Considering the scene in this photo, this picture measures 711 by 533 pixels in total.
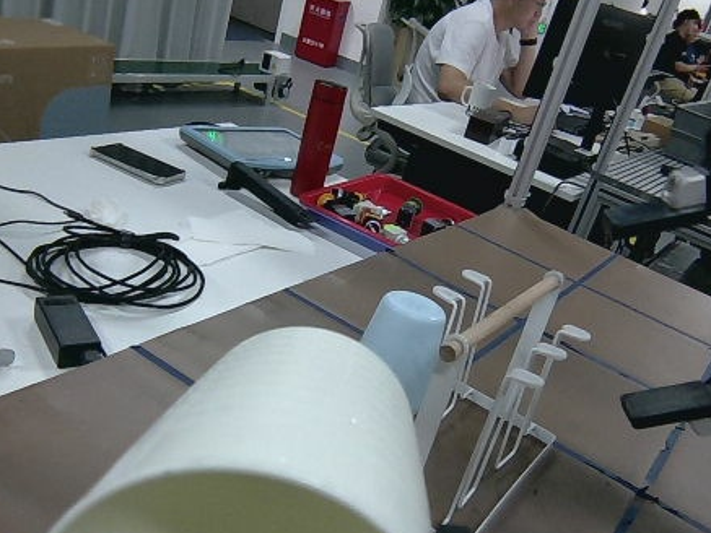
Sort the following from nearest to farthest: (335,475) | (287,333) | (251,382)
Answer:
(335,475) < (251,382) < (287,333)

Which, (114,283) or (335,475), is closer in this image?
(335,475)

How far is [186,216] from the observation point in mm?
1257

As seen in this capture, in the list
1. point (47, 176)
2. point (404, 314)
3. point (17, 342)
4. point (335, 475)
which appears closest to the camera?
point (335, 475)

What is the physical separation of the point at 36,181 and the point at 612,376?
931 mm

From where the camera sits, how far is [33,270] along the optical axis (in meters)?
0.971

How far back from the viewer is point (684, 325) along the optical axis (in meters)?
1.186

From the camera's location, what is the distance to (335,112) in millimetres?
1406

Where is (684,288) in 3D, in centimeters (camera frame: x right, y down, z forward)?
(59.5, 4.0, 134.9)

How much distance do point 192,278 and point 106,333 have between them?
0.625 feet

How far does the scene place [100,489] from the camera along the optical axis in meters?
0.134

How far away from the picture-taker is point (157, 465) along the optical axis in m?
0.129

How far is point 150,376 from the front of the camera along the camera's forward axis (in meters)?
0.724

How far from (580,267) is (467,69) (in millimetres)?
1636

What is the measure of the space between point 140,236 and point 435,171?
1350 millimetres

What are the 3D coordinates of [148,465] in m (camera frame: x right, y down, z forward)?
(-0.036, 0.035, 0.130)

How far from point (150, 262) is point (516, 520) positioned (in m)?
0.648

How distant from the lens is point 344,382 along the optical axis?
16.7 centimetres

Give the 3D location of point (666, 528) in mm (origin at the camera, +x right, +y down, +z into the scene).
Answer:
(301, 254, 710)

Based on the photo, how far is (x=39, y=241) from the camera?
3.490ft

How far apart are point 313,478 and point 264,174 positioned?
138.7 cm

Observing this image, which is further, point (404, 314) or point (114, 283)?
point (114, 283)
